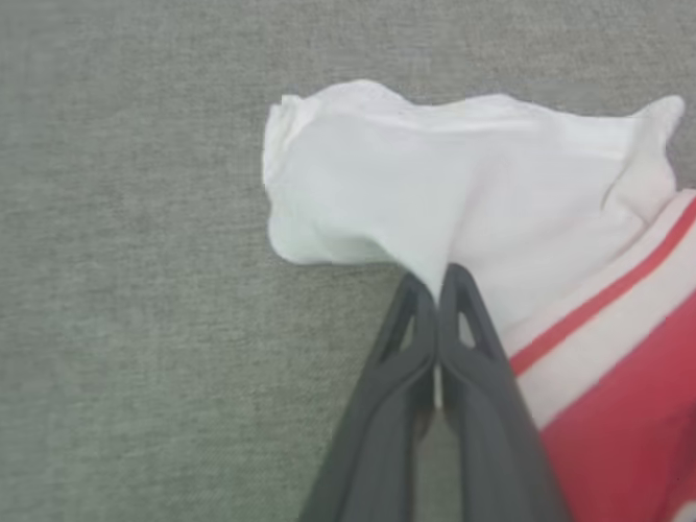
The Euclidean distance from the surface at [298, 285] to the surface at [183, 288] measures 0.03 m.
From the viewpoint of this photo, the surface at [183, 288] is 0.15 m away.
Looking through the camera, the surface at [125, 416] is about 0.14 m away.
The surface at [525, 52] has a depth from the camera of 0.17 m.
